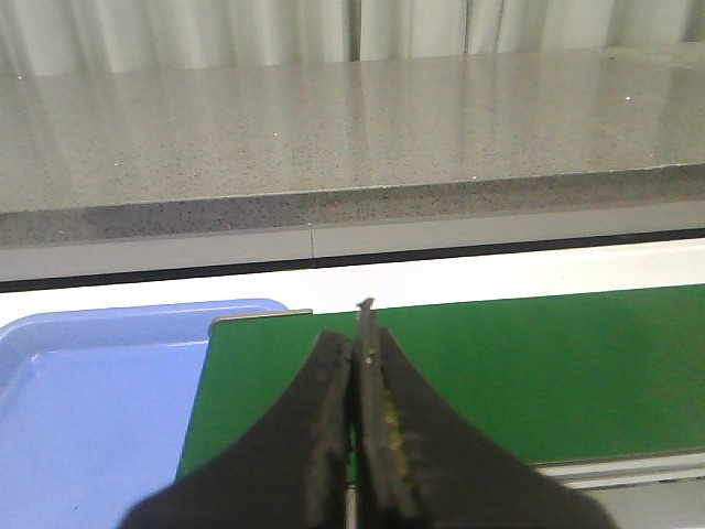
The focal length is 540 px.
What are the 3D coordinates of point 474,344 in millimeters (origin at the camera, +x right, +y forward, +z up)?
(86, 385, -72)

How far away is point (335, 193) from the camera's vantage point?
56.4cm

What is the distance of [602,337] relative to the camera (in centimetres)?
38.8

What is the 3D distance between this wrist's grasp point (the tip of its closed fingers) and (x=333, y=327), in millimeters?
291

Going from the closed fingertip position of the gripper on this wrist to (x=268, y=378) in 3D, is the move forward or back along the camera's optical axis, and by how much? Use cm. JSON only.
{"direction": "forward", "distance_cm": 24.8}

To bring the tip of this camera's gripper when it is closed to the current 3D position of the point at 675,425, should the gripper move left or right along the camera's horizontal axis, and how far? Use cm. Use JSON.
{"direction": "right", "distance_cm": 18.9}

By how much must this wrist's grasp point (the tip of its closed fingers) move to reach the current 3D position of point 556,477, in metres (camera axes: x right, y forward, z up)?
(0.113, 0.187, -0.097)

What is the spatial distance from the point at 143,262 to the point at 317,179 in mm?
207

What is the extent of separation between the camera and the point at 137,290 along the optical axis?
575 millimetres

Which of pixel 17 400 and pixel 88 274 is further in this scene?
pixel 88 274

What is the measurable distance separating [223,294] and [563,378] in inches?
13.63

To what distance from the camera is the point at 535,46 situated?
114.8cm

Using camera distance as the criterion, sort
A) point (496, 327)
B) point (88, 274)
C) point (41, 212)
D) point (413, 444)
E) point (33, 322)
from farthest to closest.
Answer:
point (88, 274) > point (41, 212) > point (33, 322) > point (496, 327) > point (413, 444)

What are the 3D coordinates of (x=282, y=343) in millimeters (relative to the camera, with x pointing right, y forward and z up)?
(-51, 393, -73)

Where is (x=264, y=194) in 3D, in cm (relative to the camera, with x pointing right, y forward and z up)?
(-9.1, 55.8, 4.9)

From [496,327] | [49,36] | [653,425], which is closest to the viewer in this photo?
[653,425]

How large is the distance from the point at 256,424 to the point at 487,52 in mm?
1175

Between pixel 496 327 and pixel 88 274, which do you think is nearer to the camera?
pixel 496 327

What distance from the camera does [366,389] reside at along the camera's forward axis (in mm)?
93

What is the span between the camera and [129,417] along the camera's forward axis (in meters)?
0.423

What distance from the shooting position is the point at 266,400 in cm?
34.7

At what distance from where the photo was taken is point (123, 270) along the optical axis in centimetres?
58.6

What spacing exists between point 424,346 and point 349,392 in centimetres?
29.7

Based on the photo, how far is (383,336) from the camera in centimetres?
10.9

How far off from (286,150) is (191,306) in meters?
0.255

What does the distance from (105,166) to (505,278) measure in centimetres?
47.1
